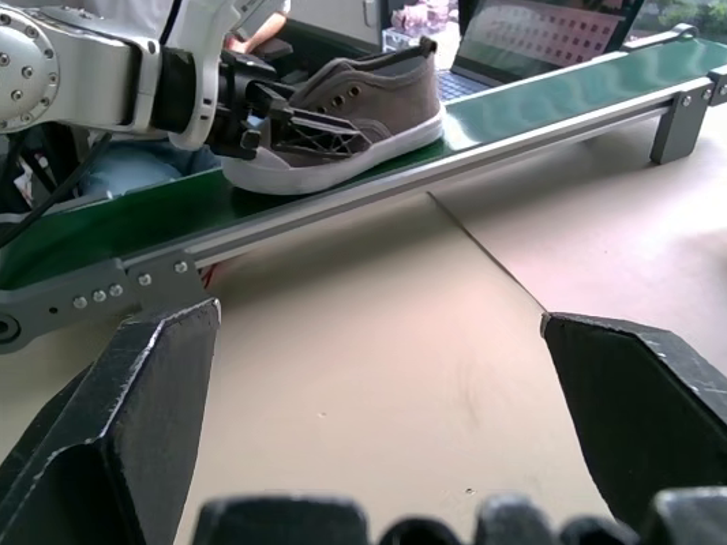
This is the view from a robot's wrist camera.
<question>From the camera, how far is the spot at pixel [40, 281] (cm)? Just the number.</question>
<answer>29.9</answer>
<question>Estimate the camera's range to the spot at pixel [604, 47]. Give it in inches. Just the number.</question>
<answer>28.1</answer>
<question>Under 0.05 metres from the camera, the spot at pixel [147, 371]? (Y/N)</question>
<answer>N</answer>
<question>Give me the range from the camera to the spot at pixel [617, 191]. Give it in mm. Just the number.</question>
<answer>455</answer>
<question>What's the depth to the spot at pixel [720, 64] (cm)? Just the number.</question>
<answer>46.8</answer>
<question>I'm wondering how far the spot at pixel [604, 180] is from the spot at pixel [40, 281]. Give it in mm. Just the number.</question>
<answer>434</answer>
